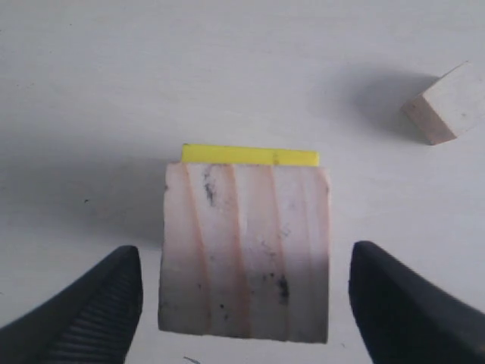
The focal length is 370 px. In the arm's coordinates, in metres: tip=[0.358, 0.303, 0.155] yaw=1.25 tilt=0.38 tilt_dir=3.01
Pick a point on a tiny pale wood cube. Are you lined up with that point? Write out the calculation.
Tiny pale wood cube: pixel (245, 272)
Where the gripper would land: (246, 272)
Gap right in the image ≈ 0.001 m
Gap up in the image ≈ 0.003 m
Image right, in the arm's axes = (cos(yaw), sin(yaw)) = (cos(1.25), sin(1.25)) = (0.315, 0.949)
Image up, in the arm's axes = (-sin(yaw), cos(yaw)) = (-0.949, 0.315)
Move = gap right · image right + gap up · image up = 0.001 · (0.315, 0.949) + 0.003 · (-0.949, 0.315) = (-0.003, 0.002) m
Target = tip + move = (0.358, 0.303) + (-0.003, 0.002) = (0.355, 0.305) m
Length of the move = √((-0.003)² + 0.002²) = 0.004 m
Lined up (within 0.02 m)? 0.004 < 0.02, so yes
